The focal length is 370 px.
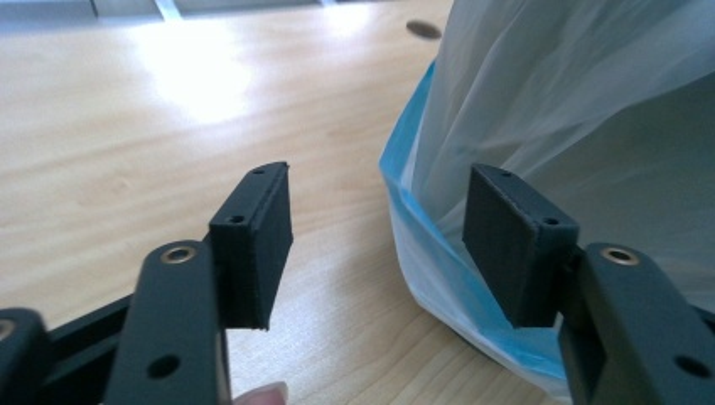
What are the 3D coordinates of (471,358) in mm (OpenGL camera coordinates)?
(67, -91, -210)

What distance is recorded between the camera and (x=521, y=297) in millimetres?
83

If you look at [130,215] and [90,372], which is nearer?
[90,372]

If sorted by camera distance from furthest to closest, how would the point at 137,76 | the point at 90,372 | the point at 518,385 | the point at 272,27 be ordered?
the point at 272,27, the point at 137,76, the point at 518,385, the point at 90,372

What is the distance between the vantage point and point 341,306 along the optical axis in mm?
214

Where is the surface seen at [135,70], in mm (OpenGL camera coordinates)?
(-189, 113, -310)

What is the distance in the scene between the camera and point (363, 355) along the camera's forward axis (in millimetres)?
199

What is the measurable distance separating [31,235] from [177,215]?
76mm

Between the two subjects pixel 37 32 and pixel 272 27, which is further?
pixel 272 27

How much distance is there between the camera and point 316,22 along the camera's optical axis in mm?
426

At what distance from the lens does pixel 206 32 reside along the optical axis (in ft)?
1.203

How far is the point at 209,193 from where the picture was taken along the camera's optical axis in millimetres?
246

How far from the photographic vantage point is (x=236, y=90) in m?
0.319

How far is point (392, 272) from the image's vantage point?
0.236 meters

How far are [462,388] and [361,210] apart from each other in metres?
0.128

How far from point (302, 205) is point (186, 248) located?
17.9cm

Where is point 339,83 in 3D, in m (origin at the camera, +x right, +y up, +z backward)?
(-0.016, 0.116, -0.357)

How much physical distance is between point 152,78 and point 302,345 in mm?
257

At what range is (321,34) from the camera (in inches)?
16.21

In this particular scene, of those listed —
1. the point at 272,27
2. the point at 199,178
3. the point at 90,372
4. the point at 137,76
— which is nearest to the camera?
the point at 90,372

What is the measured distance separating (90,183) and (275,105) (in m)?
0.150

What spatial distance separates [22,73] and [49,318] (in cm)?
21.5

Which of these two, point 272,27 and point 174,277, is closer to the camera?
point 174,277
